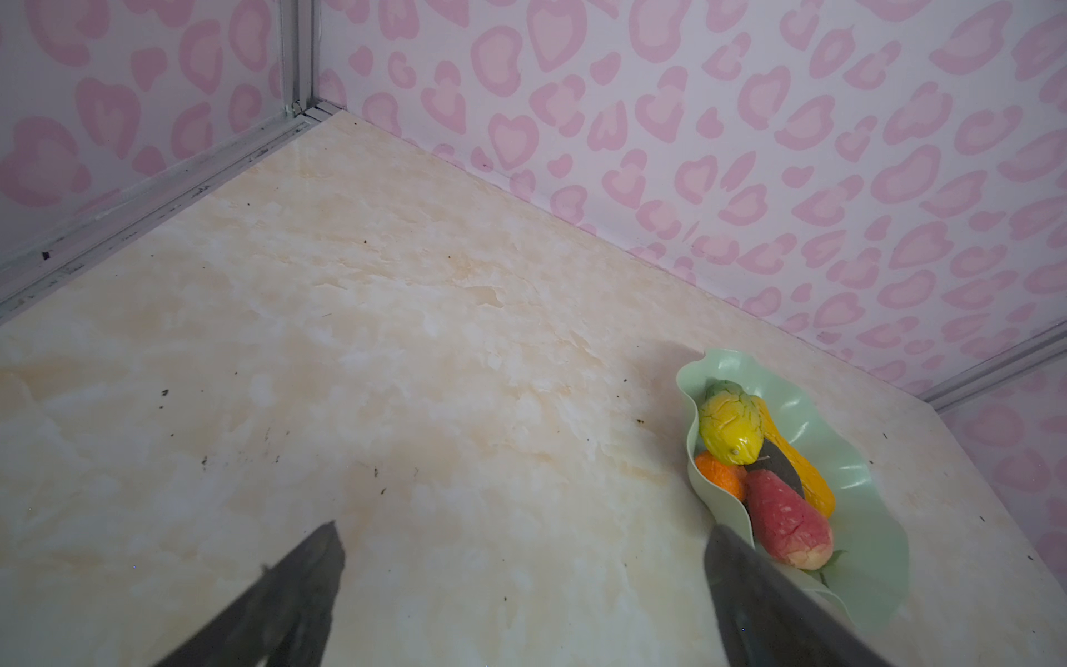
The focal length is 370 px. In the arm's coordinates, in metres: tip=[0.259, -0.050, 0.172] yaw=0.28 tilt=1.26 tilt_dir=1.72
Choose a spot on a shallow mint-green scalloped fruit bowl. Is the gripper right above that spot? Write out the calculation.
Shallow mint-green scalloped fruit bowl: at (864, 589)
Spot straight below the gripper: (398, 640)
Error right in the image ≈ 0.347 m
Error up in the image ≈ 0.037 m
Image right, in the arm's axes = (cos(yaw), sin(yaw)) = (cos(0.28), sin(0.28)) = (0.961, 0.276)
Image up, in the arm's axes = (-sin(yaw), cos(yaw)) = (-0.276, 0.961)
Move = error right × image right + error up × image up = 0.347 × (0.961, 0.276) + 0.037 × (-0.276, 0.961) = (0.323, 0.131) m
Goal = tip + move = (0.259, -0.050) + (0.323, 0.131) = (0.582, 0.081) m
Distance to move = √(0.323² + 0.131²) = 0.349 m
Lined up (within 0.02 m)? 0.349 ≥ 0.02, so no
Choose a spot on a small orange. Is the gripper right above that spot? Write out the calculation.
Small orange: at (728, 471)
Spot straight below the gripper: (398, 640)
Error right in the image ≈ 0.239 m
Error up in the image ≈ 0.108 m
Image right, in the arm's axes = (cos(yaw), sin(yaw)) = (cos(0.28), sin(0.28)) = (0.961, 0.276)
Image up, in the arm's axes = (-sin(yaw), cos(yaw)) = (-0.276, 0.961)
Move = error right × image right + error up × image up = 0.239 × (0.961, 0.276) + 0.108 × (-0.276, 0.961) = (0.200, 0.170) m
Goal = tip + move = (0.259, -0.050) + (0.200, 0.170) = (0.459, 0.120) m
Distance to move = √(0.200² + 0.170²) = 0.262 m
Lined up (within 0.02 m)? 0.262 ≥ 0.02, so no
